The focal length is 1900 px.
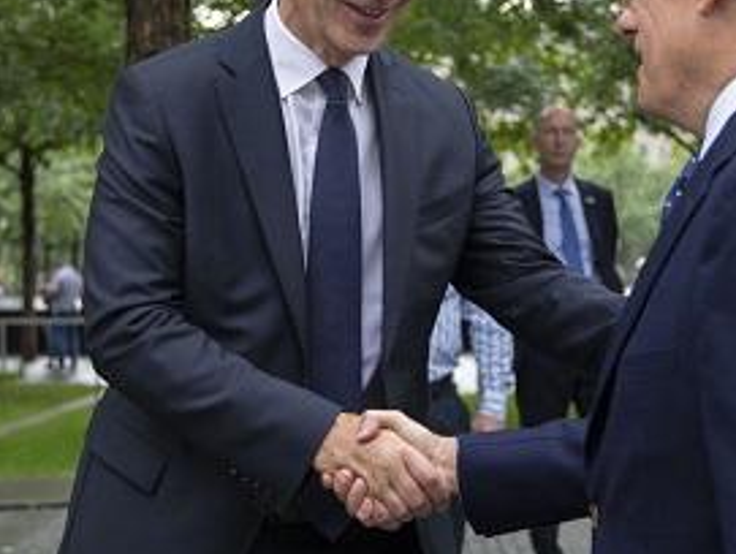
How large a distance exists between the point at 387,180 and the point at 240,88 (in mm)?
287

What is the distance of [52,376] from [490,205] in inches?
1054

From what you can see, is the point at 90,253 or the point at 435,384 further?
the point at 435,384

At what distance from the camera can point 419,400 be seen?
10.6ft

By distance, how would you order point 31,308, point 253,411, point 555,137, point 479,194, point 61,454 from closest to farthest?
point 253,411, point 479,194, point 555,137, point 61,454, point 31,308

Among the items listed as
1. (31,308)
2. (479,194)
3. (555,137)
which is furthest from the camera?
(31,308)

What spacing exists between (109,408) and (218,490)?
0.27m

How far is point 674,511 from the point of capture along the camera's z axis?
216 cm

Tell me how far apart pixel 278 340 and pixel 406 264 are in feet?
0.85

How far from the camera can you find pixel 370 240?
317 centimetres

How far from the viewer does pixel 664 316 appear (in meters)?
2.17

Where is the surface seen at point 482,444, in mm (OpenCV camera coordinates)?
(174, 256, 2940)

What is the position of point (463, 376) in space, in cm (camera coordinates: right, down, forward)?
(153, 160, 3094)

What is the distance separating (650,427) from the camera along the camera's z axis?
7.11 ft

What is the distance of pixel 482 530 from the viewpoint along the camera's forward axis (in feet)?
9.71

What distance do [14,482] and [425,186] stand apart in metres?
10.7

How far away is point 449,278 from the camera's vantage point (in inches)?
132

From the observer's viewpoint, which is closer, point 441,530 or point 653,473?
point 653,473

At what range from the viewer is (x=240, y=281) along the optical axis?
3.05 metres

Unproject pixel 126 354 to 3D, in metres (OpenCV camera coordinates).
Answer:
(-0.38, 0.12, 2.95)

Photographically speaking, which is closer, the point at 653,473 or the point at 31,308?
the point at 653,473

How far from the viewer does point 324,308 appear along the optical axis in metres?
3.09

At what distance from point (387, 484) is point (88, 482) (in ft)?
1.86
